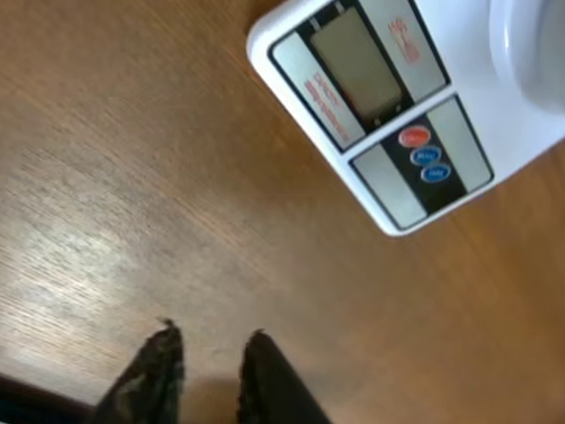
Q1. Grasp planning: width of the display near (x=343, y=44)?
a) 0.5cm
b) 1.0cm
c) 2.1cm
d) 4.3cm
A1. c

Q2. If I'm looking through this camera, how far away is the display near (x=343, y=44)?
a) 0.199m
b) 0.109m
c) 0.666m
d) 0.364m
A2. a

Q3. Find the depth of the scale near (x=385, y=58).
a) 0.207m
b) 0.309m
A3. a

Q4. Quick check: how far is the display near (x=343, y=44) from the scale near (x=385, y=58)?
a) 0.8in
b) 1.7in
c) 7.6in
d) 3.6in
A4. a

